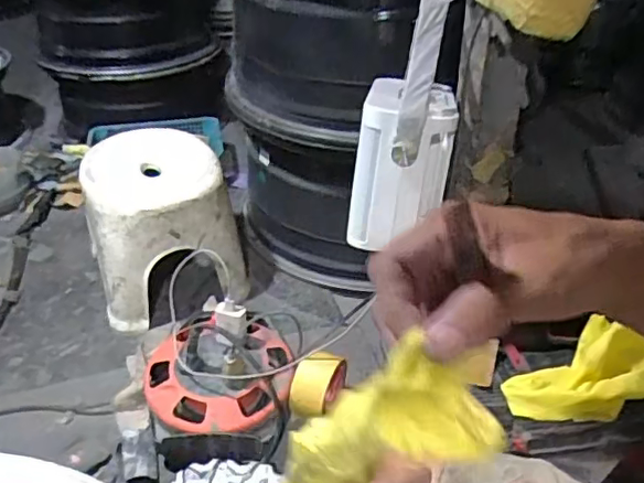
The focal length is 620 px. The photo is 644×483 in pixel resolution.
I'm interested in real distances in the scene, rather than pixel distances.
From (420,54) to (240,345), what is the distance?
0.457m

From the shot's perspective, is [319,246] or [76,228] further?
[76,228]

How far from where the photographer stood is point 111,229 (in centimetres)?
92.3

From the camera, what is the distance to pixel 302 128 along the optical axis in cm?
93.6

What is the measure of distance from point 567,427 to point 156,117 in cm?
104.5

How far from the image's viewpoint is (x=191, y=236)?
96.2cm

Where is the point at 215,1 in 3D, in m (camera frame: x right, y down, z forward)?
(-0.244, -0.550, 1.415)

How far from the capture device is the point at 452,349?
0.863 ft

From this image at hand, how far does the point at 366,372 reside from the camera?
2.960 feet

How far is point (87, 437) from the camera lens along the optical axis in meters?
0.836

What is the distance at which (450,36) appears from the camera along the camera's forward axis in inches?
26.91

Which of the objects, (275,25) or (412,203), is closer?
(412,203)

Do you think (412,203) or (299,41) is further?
(299,41)

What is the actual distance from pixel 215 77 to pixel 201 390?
2.751ft

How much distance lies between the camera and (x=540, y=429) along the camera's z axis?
651 mm

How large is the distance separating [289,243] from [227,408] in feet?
1.229

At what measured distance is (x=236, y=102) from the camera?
1032mm

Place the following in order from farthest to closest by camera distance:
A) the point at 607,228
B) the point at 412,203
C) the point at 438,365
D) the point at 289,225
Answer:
1. the point at 289,225
2. the point at 412,203
3. the point at 607,228
4. the point at 438,365

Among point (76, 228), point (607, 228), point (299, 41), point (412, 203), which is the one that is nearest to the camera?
point (607, 228)

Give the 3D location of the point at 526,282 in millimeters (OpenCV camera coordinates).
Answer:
(89, 18, 269)

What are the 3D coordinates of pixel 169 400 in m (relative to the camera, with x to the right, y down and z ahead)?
(-0.199, 0.208, 0.805)

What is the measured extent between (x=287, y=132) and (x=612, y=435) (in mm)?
605

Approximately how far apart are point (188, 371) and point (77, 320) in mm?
318
